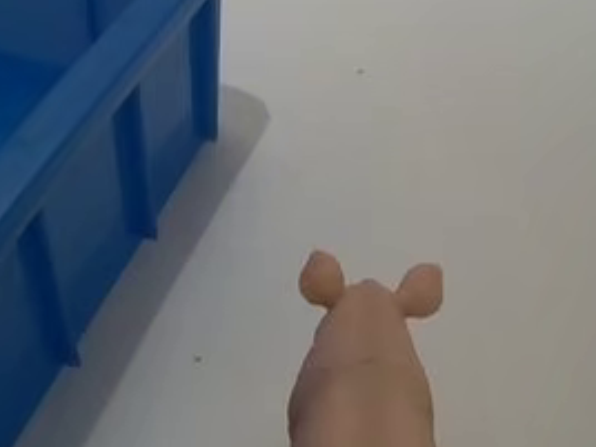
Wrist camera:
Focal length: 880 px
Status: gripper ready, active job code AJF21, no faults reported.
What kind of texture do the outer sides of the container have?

The sides are smooth with raised vertical ribs running down them.

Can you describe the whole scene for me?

A blue plastic bin with ribbed sides fills the left of the view and casts a soft shadow on a pale, mostly bare surface. At the bottom, a smooth pinkish-tan object resembling a toy pig or mouse is seen from above, with two rounded ears sticking out. A few tiny dark specks are scattered on the surface.

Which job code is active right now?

AJF21

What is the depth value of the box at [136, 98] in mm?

209 mm

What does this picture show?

A pinkish-tan, animal-like figure with two round ears sits on a pale surface near a blue plastic bin.

